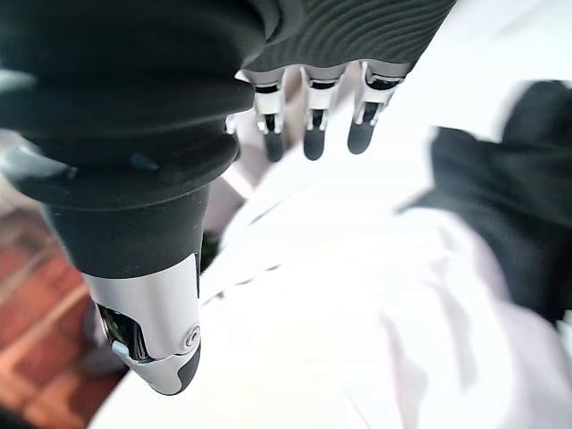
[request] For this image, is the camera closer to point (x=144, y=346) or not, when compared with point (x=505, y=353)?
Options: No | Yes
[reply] Yes
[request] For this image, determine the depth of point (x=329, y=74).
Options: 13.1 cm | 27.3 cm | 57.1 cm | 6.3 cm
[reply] 13.1 cm
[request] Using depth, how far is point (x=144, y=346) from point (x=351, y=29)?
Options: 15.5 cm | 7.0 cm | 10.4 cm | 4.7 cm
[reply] 10.4 cm
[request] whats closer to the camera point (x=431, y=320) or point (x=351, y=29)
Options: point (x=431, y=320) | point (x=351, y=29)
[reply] point (x=351, y=29)
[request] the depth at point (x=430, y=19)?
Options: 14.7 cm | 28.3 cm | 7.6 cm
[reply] 7.6 cm
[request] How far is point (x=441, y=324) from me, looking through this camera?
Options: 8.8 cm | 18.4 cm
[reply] 18.4 cm
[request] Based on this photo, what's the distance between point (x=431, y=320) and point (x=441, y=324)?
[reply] 0.6 cm
